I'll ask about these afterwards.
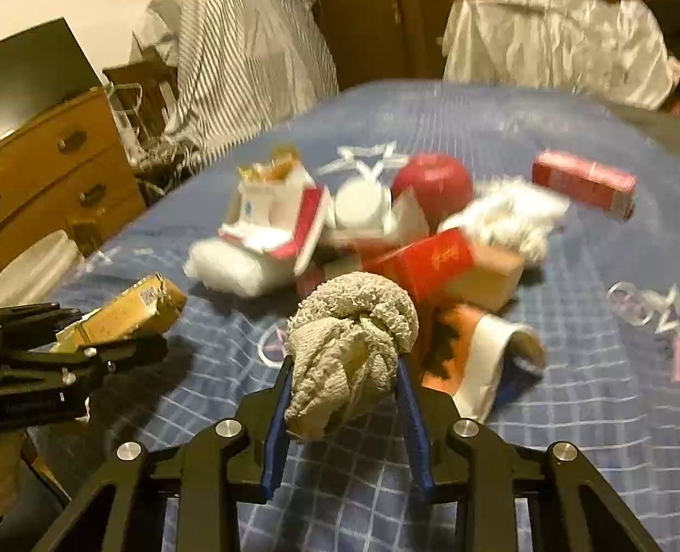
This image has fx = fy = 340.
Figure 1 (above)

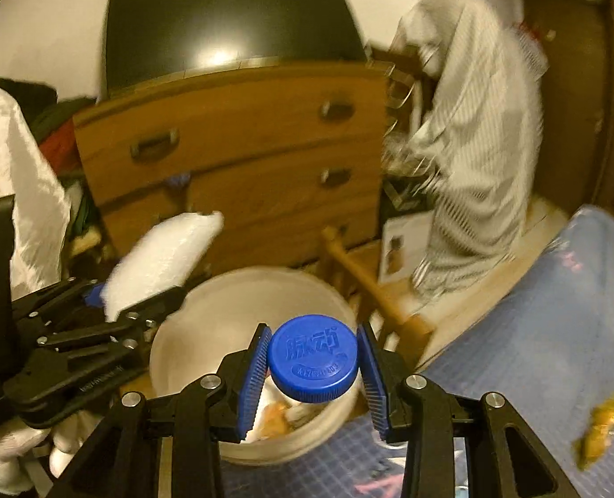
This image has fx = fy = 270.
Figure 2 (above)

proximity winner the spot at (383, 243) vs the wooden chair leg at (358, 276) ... The wooden chair leg at (358, 276)
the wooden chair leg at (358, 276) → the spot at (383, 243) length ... 581 millimetres
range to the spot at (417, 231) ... 939 millimetres
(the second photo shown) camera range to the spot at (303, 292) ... 361 millimetres
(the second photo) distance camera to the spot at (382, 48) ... 877 millimetres
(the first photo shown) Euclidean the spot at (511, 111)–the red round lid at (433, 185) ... 568 millimetres
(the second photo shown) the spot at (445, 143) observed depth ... 915 millimetres
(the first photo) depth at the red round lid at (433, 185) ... 259 millimetres
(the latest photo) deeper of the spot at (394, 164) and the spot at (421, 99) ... The spot at (421, 99)
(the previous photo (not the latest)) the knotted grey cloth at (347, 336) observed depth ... 110 millimetres
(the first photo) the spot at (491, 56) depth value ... 1114 millimetres
